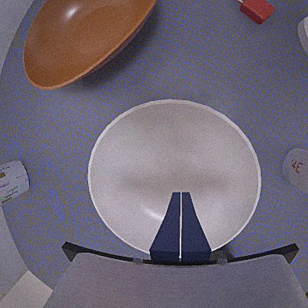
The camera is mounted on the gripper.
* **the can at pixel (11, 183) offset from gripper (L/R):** left 11 inches
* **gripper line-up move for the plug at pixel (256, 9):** right 3 inches, up 8 inches
